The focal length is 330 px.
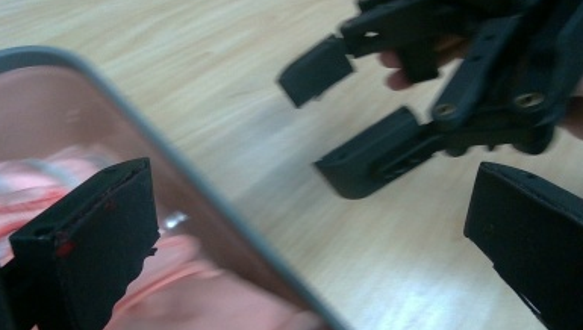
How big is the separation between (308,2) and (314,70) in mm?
271

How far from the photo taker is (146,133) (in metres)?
0.17

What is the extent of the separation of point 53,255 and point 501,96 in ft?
0.43

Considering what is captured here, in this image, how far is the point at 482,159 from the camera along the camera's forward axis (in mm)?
322

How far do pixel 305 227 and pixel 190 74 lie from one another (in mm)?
181

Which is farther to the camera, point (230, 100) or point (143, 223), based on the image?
point (230, 100)

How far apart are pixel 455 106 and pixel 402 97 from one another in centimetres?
25.0

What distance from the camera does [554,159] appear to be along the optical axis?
33.9 centimetres

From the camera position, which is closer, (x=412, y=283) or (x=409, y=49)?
(x=409, y=49)

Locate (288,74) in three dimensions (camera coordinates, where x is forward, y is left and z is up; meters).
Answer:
(0.177, 0.002, 0.049)

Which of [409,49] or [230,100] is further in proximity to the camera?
[230,100]

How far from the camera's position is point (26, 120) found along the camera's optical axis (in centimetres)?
20.8

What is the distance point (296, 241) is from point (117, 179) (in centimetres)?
18.6

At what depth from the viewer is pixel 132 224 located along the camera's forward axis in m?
0.07

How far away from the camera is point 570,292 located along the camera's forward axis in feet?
0.21

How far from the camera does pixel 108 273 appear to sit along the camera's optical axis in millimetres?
66

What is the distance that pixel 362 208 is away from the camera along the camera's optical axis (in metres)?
0.27

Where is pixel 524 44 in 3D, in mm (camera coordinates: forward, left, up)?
(125, -88, 45)

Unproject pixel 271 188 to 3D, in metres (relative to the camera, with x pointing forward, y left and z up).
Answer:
(0.265, 0.016, -0.019)

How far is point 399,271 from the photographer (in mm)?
249

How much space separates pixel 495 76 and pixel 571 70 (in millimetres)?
20

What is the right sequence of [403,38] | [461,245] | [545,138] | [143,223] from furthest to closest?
[461,245] → [403,38] → [545,138] → [143,223]

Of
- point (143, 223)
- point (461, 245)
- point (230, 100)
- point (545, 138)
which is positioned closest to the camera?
point (143, 223)
